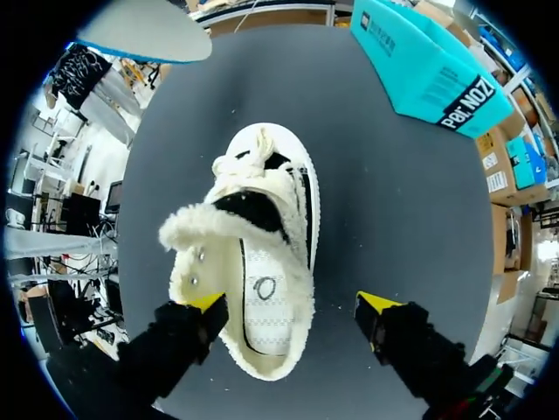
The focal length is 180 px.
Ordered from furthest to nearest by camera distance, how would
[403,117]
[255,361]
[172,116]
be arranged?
1. [172,116]
2. [403,117]
3. [255,361]

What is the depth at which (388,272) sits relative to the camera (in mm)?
190

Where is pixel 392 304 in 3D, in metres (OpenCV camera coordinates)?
(0.051, 0.040, 0.076)

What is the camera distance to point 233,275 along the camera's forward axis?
0.169 m

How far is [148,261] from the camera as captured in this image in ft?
0.672

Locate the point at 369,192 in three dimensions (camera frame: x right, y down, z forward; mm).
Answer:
(94, -38, 201)

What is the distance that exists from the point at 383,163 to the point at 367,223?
3.28 inches

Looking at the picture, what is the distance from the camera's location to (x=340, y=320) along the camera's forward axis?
18.6 cm

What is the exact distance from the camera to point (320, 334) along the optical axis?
0.185 m

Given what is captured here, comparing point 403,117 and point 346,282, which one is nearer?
point 346,282

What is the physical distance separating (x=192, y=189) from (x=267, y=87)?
19.2 centimetres

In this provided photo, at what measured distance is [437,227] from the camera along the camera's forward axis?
192 millimetres

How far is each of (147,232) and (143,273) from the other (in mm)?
63

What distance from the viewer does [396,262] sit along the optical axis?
19.1 cm

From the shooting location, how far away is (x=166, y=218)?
210 mm

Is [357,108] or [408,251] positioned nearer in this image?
[408,251]

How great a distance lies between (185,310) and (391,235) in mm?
212

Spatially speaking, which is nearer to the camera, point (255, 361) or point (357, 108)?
point (255, 361)

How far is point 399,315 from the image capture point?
0.062m

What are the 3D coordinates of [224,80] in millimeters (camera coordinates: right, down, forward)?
(-119, -255, 238)

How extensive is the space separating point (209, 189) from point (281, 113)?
0.141 m

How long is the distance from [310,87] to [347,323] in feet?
1.084

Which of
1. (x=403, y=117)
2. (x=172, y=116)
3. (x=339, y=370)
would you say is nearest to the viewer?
(x=339, y=370)
